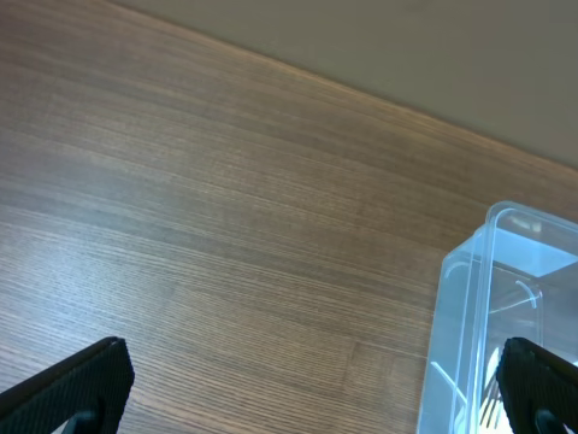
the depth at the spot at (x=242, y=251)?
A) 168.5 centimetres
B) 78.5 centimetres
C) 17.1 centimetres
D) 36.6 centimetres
D
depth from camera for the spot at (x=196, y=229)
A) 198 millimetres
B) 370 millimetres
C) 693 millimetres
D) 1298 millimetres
B
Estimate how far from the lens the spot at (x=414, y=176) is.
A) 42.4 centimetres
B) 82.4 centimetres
A
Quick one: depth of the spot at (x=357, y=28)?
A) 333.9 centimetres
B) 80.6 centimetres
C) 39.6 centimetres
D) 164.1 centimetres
C
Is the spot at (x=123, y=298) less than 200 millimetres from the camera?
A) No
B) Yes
A
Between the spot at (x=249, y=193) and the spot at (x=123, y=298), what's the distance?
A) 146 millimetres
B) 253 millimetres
A
